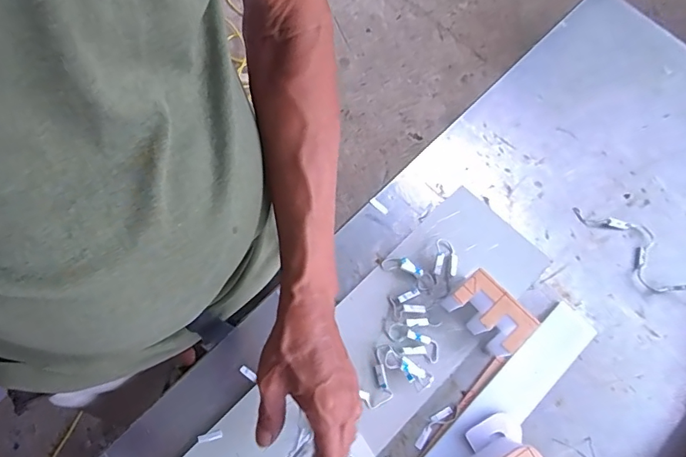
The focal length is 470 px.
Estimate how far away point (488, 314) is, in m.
0.486
